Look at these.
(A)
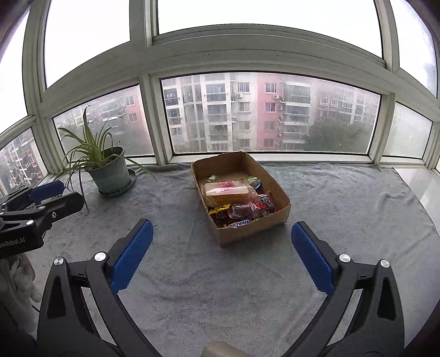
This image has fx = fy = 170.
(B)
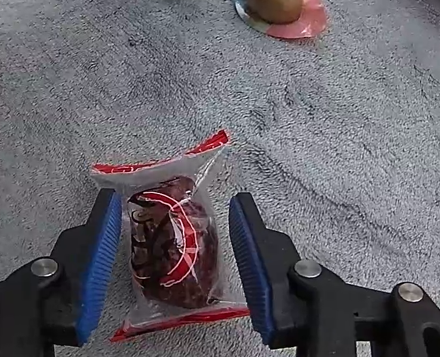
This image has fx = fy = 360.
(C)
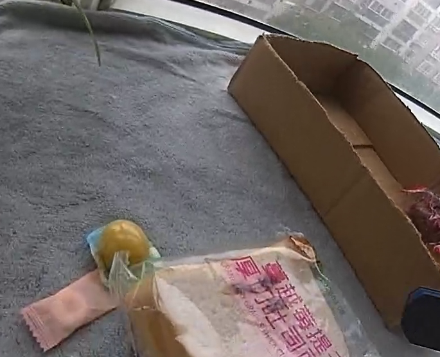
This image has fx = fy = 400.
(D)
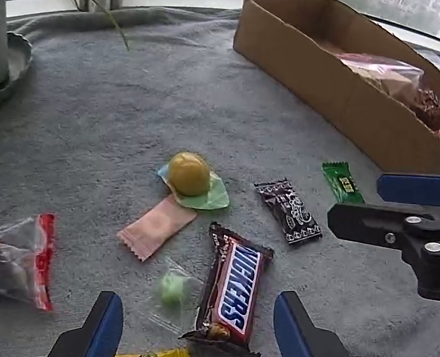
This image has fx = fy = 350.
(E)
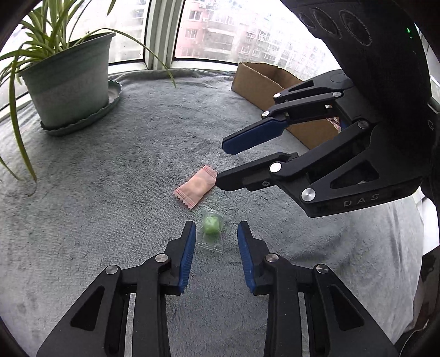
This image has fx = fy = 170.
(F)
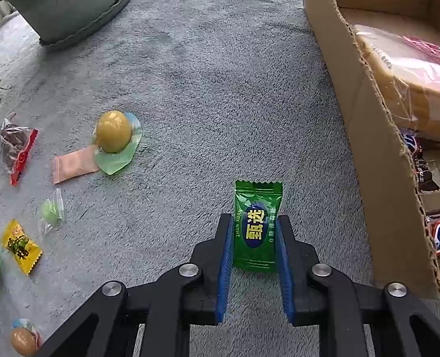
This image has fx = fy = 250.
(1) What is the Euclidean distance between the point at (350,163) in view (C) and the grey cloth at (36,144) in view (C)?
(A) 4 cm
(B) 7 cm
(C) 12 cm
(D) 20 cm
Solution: D
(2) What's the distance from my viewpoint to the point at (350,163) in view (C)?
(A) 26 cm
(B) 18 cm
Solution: A
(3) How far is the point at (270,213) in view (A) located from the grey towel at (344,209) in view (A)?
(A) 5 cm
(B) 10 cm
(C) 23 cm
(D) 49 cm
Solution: C
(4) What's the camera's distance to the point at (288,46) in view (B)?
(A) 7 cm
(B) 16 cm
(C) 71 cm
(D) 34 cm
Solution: B
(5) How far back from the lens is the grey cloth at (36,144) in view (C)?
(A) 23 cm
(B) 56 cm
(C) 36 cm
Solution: A
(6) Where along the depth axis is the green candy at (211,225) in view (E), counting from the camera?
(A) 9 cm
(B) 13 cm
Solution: B
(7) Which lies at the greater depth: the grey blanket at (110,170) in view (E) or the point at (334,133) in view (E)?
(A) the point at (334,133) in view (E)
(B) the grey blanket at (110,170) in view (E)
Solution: A
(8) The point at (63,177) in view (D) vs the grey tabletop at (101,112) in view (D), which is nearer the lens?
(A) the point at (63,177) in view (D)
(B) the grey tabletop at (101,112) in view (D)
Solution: A
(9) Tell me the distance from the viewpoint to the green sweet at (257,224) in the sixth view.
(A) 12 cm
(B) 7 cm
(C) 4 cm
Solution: A
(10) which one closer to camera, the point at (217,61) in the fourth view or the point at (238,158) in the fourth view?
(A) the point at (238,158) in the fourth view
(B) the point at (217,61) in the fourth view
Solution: A
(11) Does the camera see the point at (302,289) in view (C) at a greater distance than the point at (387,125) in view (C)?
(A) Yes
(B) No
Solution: B
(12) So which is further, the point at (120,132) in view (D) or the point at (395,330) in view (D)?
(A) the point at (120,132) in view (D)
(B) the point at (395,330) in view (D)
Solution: A
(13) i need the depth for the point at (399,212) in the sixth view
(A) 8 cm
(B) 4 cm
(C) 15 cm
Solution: A
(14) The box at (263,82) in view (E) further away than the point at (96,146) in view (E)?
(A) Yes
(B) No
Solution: A
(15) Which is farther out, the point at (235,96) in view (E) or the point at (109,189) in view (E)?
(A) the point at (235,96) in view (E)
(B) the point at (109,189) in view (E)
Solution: A
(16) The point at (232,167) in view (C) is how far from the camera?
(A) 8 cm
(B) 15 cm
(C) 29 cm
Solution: C
